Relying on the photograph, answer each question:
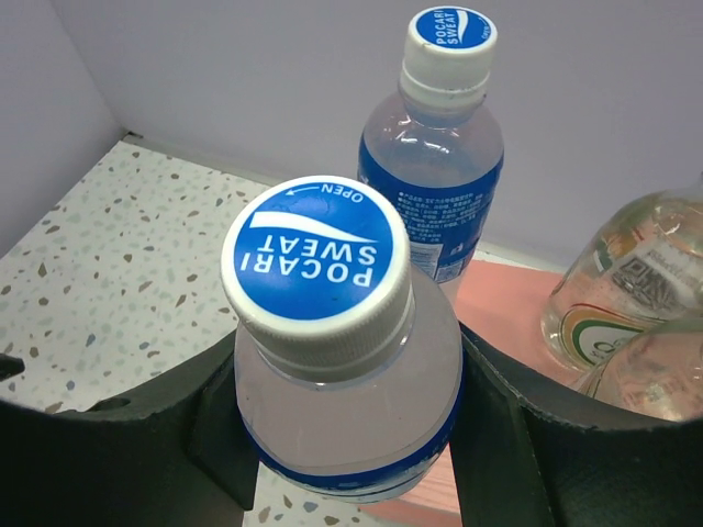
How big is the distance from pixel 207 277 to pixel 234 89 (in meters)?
0.327

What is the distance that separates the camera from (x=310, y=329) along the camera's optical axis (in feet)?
0.198

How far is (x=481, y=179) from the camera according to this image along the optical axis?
0.551ft

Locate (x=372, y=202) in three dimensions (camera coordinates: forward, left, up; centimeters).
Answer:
(7.0, -0.2, 1.1)

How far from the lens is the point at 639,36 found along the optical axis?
46.0 cm

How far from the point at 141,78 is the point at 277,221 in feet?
2.988

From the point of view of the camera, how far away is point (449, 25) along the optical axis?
0.458 ft

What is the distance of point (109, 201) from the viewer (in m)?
0.838

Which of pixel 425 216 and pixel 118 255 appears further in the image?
pixel 118 255

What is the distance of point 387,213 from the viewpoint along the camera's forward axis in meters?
0.069

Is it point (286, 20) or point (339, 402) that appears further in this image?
point (286, 20)

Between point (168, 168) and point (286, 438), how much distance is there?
91.3 cm

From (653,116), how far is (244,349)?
60.3 centimetres

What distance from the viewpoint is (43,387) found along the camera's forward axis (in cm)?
64.3

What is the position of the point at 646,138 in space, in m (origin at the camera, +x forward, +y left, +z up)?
(0.544, -0.364, 0.167)

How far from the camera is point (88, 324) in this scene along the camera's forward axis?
698 mm

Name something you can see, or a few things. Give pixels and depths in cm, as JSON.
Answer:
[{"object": "blue-and-white cap", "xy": [316, 264], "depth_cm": 6.4}]

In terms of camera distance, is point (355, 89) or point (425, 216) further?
point (355, 89)
